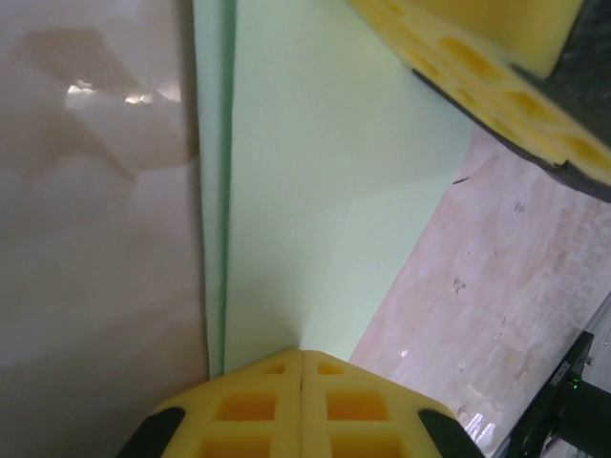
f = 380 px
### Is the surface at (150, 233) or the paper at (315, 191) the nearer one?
The surface at (150, 233).

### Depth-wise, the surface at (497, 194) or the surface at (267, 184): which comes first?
The surface at (267, 184).

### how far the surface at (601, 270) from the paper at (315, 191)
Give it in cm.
Approx. 45.0 centimeters.

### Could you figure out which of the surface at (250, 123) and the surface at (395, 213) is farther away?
The surface at (395, 213).

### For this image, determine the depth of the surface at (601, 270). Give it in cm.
Approx. 39.5 centimeters.

